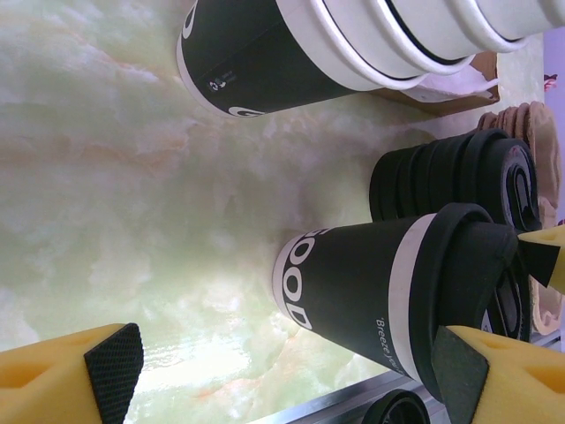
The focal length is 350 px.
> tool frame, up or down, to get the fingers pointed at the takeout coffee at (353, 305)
In the end effector's frame, pointing straight at the takeout coffee at (353, 305) requires the gripper to move down.
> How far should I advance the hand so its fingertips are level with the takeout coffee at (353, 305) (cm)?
Counting only the direction the gripper points, the takeout coffee at (353, 305) is ahead of the jaw tips by 5.1 centimetres.
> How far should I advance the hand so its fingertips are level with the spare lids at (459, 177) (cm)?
Counting only the direction the gripper points, the spare lids at (459, 177) is ahead of the jaw tips by 15.0 centimetres.
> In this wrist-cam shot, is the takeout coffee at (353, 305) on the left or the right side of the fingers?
The takeout coffee at (353, 305) lies to the gripper's right.
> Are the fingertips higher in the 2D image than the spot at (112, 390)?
Yes.
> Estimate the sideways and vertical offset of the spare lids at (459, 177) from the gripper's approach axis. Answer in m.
The alignment correction needed for the spare lids at (459, 177) in the tool frame is 0.116 metres to the right and 0.021 metres down.
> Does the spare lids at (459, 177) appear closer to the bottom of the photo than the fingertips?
No.
